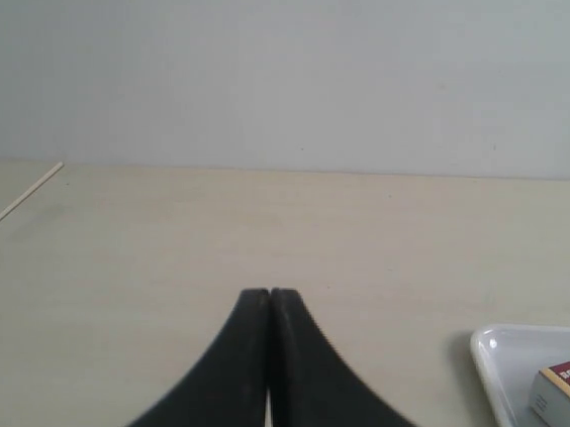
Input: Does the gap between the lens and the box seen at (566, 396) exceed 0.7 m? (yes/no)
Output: No
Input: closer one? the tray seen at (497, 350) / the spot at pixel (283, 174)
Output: The tray seen at (497, 350)
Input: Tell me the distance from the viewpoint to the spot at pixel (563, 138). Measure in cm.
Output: Approx. 64.9 cm
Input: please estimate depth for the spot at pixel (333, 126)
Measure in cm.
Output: Approx. 66.1 cm
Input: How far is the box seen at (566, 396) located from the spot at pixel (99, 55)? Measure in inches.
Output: Approx. 23.7 in
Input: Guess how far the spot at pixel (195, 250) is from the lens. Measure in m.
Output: Approx. 0.524 m
